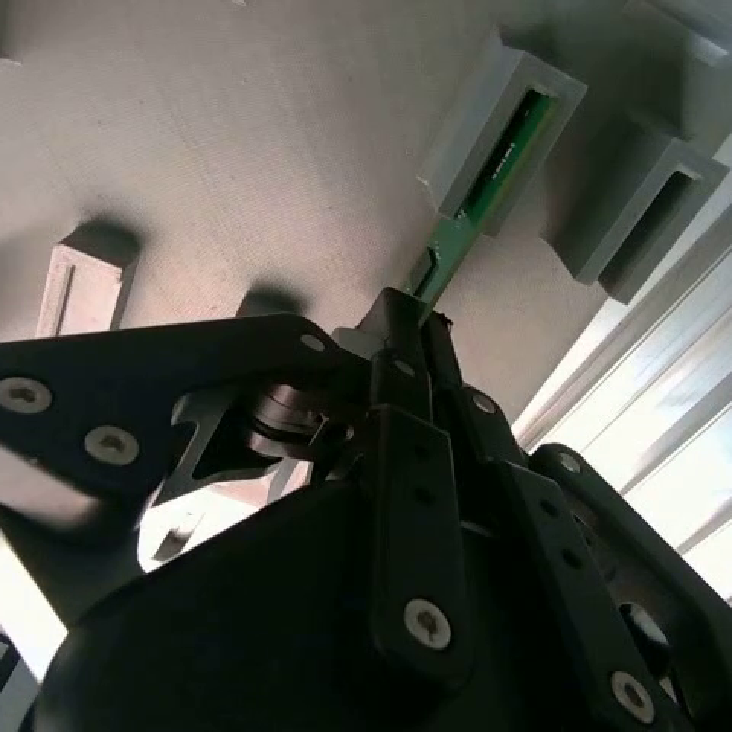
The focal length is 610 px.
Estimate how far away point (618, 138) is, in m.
0.14
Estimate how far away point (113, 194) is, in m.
0.15
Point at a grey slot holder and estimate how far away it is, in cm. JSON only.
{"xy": [507, 72], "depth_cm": 12.2}
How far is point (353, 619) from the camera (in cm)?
6.7
